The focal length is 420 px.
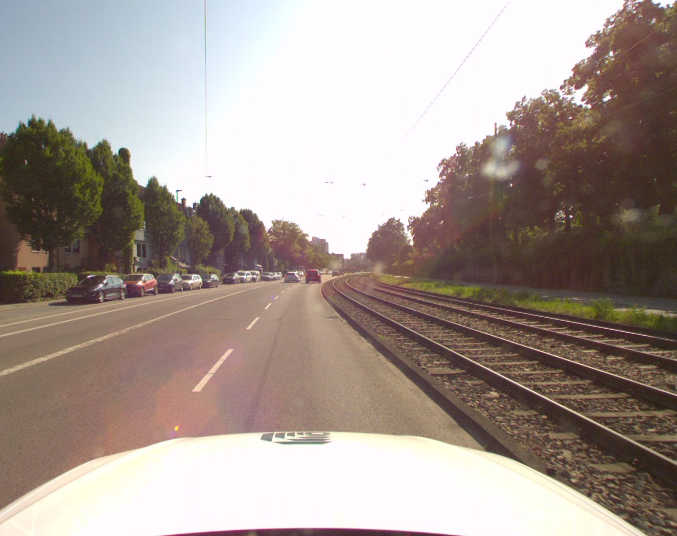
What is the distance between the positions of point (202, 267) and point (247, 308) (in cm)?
3809

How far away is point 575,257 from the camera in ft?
78.4

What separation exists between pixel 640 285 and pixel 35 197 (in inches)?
1190

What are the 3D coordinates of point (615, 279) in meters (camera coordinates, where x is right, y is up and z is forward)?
(12.36, -0.55, 20.87)

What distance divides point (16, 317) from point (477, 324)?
16.4 m

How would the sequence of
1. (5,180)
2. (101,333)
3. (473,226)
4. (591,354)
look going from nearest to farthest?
(591,354), (101,333), (5,180), (473,226)

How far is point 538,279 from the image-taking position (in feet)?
92.6

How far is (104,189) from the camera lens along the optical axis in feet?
99.3

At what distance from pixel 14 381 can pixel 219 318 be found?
7898 mm

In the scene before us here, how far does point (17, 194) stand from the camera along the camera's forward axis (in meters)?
22.4

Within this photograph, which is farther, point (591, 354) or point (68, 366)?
point (591, 354)

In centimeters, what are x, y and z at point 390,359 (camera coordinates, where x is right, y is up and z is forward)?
(84, -157, 751)

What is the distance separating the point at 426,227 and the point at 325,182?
171 feet

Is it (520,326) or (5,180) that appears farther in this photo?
(5,180)

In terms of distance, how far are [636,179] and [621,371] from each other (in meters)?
19.7

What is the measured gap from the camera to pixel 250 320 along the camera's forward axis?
12915 millimetres

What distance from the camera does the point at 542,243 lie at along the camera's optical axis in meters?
27.2

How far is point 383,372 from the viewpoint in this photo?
650cm

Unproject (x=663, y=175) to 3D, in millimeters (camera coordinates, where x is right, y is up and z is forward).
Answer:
(15473, 4412, 22617)

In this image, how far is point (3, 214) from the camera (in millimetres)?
27336

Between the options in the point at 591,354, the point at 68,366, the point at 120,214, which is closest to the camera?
the point at 68,366

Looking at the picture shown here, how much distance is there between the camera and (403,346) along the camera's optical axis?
852 cm

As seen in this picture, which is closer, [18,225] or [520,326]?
[520,326]
